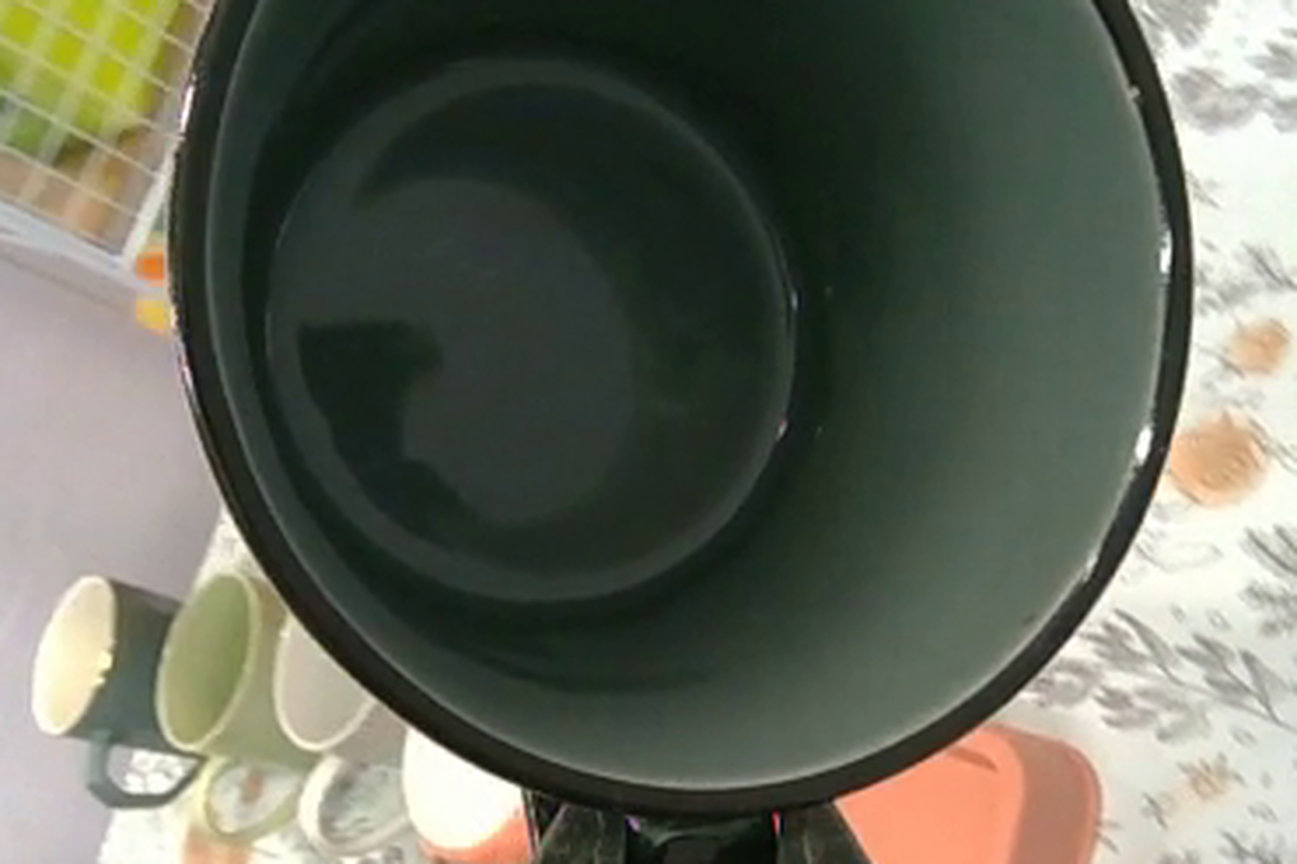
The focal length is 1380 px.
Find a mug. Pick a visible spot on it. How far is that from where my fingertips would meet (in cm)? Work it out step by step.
Where the fingertips would meet: pixel (712, 815), depth ~ 14.9 cm
Mug: pixel (679, 201), depth ~ 17.1 cm
Forward = object depth - fingertip depth = 17.1 - 14.9 = 2.2 cm
Right of the fingertips ~ -0.4 cm
Down from the fingertips ~ -7.3 cm
Distance = sqrt(forward**2 + right**2 + down**2) = sqrt(2.2**2 + (-0.4)**2 + (-7.3)**2) = 7.6 cm
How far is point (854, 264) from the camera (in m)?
0.17
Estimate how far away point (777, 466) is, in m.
0.18
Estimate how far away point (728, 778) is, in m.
0.13
